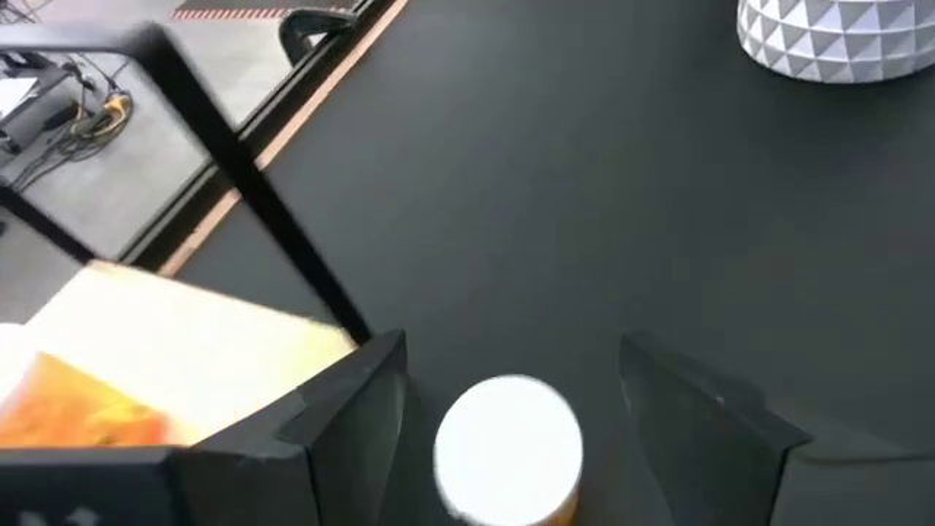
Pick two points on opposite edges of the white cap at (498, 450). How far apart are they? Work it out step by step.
Real size ~ 4.2 cm
Endpoints: (434, 450), (582, 450)
Apparent size = 582 - 434 = 148 px
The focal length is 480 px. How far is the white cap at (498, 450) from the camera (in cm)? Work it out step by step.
Distance = focal length * real size / apparent size = 480 * 4.2 / 148 = 13.6 cm
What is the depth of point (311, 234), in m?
0.317
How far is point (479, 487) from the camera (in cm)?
13.0
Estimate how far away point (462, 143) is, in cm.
33.8
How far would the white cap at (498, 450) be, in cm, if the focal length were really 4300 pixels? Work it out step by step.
Distance = focal length * real size / apparent size = 4300 * 4.2 / 148 = 122.0 cm
